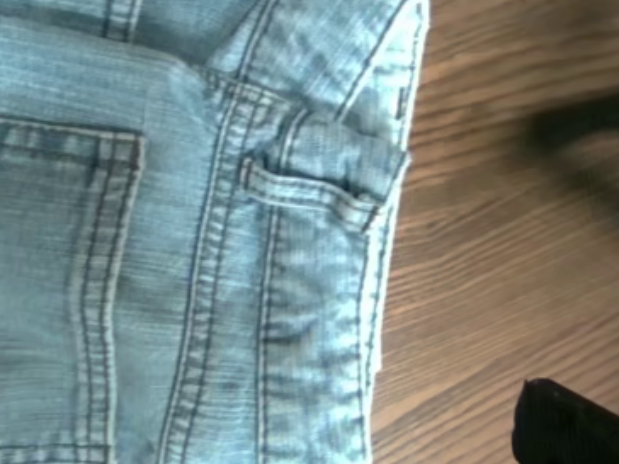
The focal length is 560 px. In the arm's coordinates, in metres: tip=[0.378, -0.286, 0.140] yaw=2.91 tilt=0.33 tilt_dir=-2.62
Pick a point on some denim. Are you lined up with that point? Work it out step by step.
Denim: at (62, 101)
Spot straight below the gripper: (173, 218)
Gap right in the image ≈ -0.037 m
Gap up in the image ≈ 0.046 m
Image right, in the arm's axes = (cos(yaw), sin(yaw)) = (cos(2.91), sin(2.91)) = (-0.973, 0.230)
Image up, in the arm's axes = (-sin(yaw), cos(yaw)) = (-0.230, -0.973)
Move = gap right × image right + gap up × image up = -0.037 × (-0.973, 0.230) + 0.046 × (-0.230, -0.973) = (0.025, -0.053) m
Goal = tip + move = (0.378, -0.286) + (0.025, -0.053) = (0.403, -0.339) m
Distance to move = √(0.025² + (-0.053)²) = 0.059 m
Lined up (within 0.02 m)? 0.059 ≥ 0.02, so no
